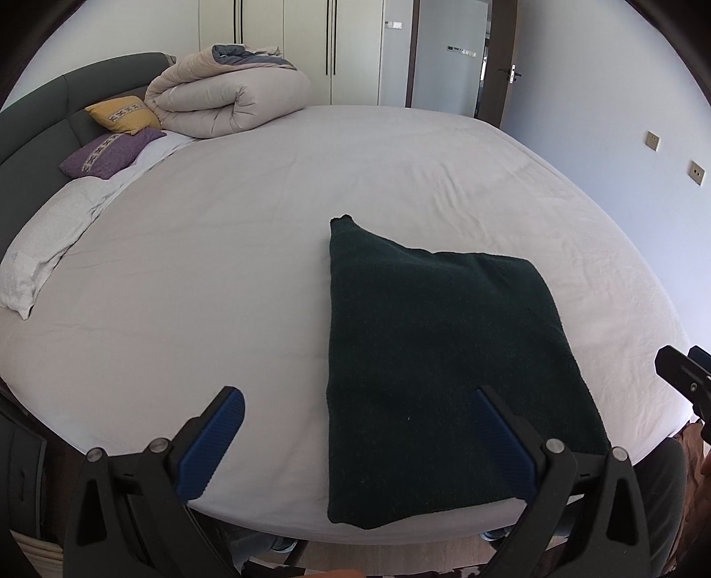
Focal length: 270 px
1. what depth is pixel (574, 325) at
The depth at pixel (574, 325) is 0.230 m.
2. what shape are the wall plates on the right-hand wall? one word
square
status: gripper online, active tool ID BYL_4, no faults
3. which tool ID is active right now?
The active tool ID is BYL_4.
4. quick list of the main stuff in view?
bed, dark green cloth, cushions, rolled duvet, wardrobe, door, gripper fingers
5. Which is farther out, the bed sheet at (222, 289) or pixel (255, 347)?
Of the bed sheet at (222, 289) and pixel (255, 347), the more remote from the camera is the bed sheet at (222, 289).
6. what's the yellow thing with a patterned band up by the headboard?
a cushion
